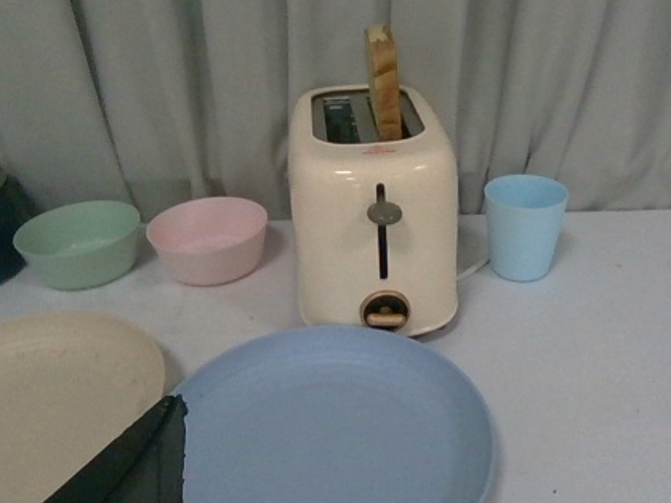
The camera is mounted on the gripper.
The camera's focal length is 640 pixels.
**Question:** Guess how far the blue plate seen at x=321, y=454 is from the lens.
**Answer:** From where the picture was taken, the blue plate seen at x=321, y=454 is about 16.8 in away.

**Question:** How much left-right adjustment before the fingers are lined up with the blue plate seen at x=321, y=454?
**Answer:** Compared with the fingertips, the blue plate seen at x=321, y=454 sits off to the side by 1.6 in to the left.

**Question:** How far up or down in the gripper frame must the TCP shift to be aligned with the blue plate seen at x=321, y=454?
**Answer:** The gripper's vertical error to the blue plate seen at x=321, y=454, expressed in its own frame, is 10.2 in down.

